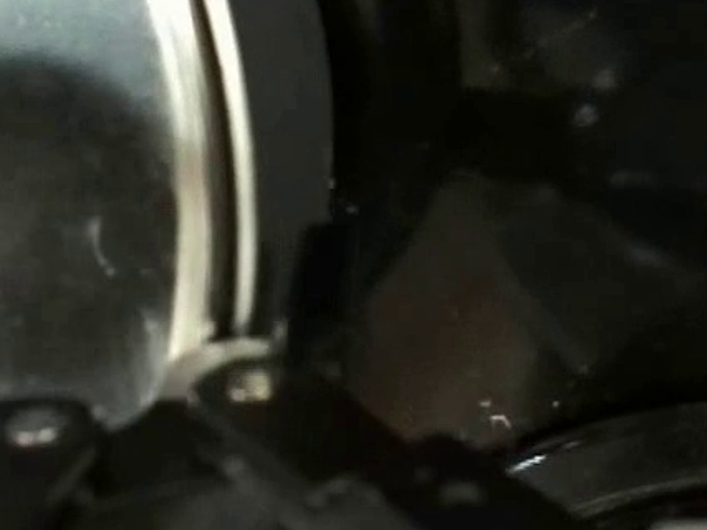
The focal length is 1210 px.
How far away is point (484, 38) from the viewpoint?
0.22 m

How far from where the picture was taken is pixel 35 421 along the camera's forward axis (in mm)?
111

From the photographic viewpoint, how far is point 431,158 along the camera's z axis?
231 mm

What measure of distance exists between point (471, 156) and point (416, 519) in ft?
0.47

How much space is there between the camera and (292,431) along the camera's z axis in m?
0.11

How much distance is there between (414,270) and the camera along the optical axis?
0.778 feet

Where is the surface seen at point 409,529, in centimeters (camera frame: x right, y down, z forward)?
(0.4, 1.9, 9.0)

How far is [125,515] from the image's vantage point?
0.11m

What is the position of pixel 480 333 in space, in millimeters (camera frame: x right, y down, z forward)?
(25, 13, 237)

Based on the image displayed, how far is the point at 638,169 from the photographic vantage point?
0.732ft

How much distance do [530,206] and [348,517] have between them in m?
0.14

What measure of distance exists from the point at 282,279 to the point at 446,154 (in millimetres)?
79

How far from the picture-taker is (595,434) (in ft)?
0.77

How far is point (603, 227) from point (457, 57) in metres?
0.04

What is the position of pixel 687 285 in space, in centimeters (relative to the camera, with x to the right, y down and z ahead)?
(6.4, 0.4, 22.7)

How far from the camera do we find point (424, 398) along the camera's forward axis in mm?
243

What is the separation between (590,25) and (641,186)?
0.03 metres
